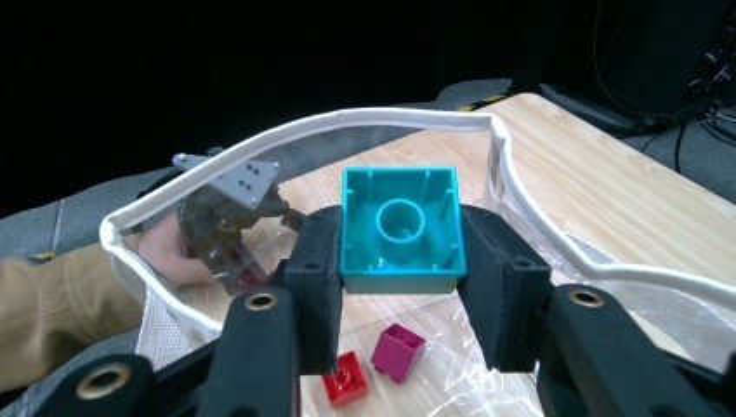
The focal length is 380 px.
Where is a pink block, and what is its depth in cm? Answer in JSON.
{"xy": [400, 344], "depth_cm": 29.8}
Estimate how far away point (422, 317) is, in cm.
34.8
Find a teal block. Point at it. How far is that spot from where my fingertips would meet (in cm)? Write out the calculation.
Where the fingertips would meet: pixel (397, 230), depth ≈ 11.2 cm
Teal block: pixel (401, 247), depth ≈ 9.7 cm
Forward = object depth - fingertip depth = 9.7 - 11.2 = -1.5 cm
Right of the fingertips ≈ 0.0 cm
Down from the fingertips ≈ 0.3 cm
Distance = √(forward² + right² + down²) = √((-1.5)² + 0.0² + 0.3²) = 1.5 cm
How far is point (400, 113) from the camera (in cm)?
20.9
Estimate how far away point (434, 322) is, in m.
0.343
